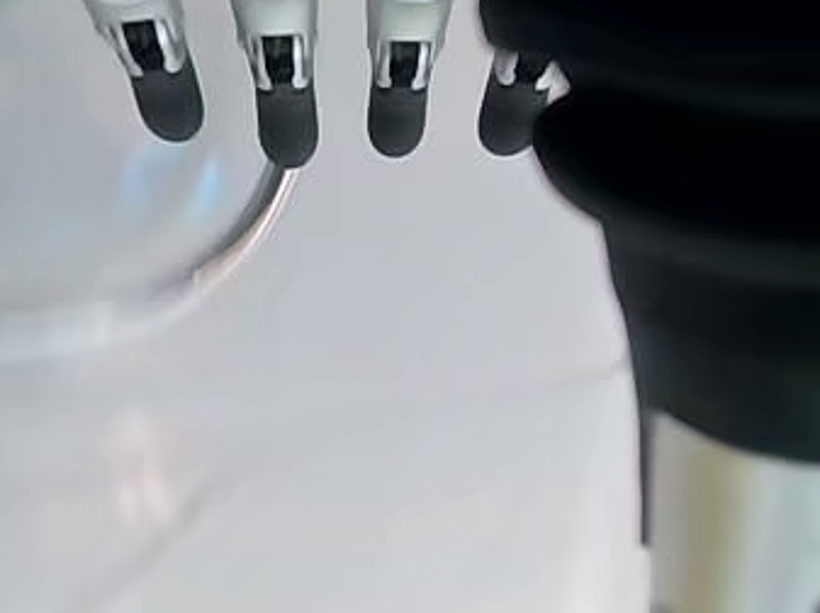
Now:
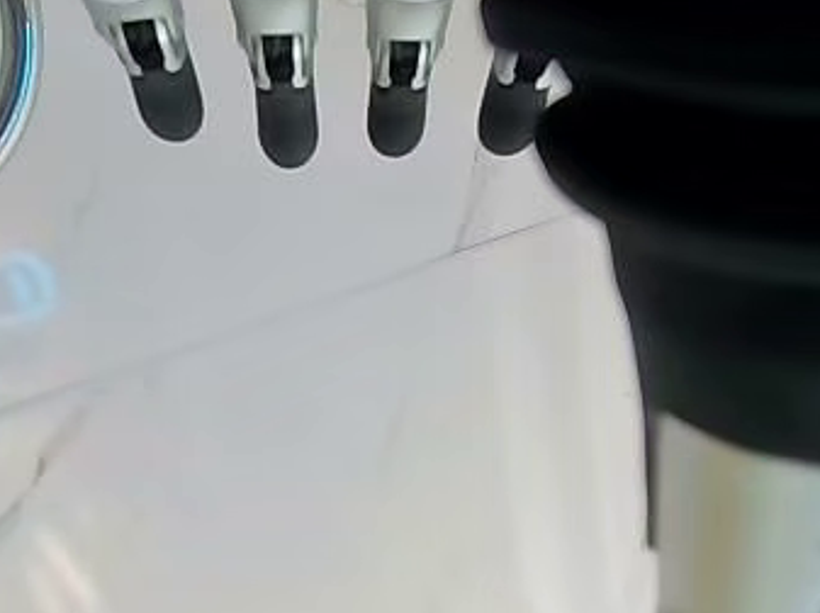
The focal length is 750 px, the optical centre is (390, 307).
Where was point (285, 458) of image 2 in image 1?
[395, 530]
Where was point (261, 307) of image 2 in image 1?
[402, 389]
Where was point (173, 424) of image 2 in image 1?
[301, 488]
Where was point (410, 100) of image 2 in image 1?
on the gripper
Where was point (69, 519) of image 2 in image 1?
[194, 562]
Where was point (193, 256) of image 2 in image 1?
[350, 336]
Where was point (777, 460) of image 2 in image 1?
on the gripper
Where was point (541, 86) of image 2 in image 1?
on the gripper
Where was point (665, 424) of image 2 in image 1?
on the gripper
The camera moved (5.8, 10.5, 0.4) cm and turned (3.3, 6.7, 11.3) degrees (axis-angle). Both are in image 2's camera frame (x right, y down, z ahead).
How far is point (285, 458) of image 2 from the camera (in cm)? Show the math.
In image 1: (395, 530)
Lens distortion: small
Without the rotation = (395, 530) rotated by (-3.3, -6.7, -11.3) degrees = (356, 582)
Parallax in y = 582 - 458 = 124 px
Pixels from centre = 582 - 307 = 275 px
Depth = (focal length * move down - pixels from centre * move ahead) / parallax = (750 * 10.5 - 275 * 0.4) / 124 = (7875 - 110) / 124 = 7765 / 124 = 62.6 cm
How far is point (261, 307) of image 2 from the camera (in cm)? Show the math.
In image 1: (402, 389)
Lens distortion: small
Without the rotation = (402, 389) rotated by (-3.3, -6.7, -11.3) degrees = (335, 438)
Parallax in y = 438 - 307 = 131 px
Pixels from centre = 438 - 307 = 131 px
Depth = (focal length * move down - pixels from centre * move ahead) / parallax = (750 * 10.5 - 131 * 0.4) / 131 = (7875 - 52.4) / 131 = 7822.6 / 131 = 59.7 cm
